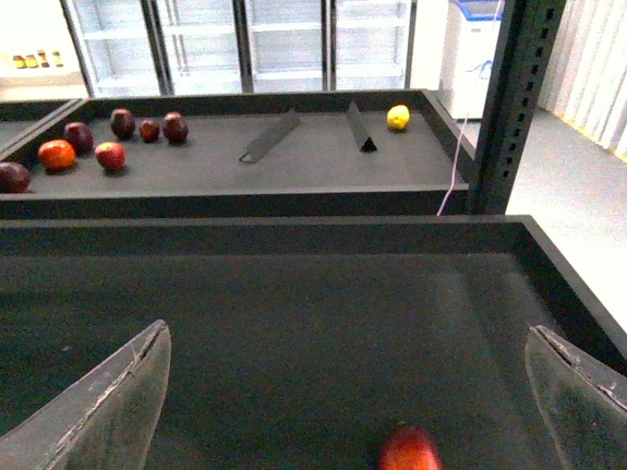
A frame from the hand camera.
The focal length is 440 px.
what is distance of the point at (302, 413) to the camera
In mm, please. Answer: 518 millimeters
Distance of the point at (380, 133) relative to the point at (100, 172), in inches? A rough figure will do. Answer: 31 inches
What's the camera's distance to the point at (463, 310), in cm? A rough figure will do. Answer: 67 centimeters
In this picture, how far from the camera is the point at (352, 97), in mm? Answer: 1471 millimeters
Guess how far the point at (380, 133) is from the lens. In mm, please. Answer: 1316 millimeters
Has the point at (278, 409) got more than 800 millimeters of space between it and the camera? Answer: no
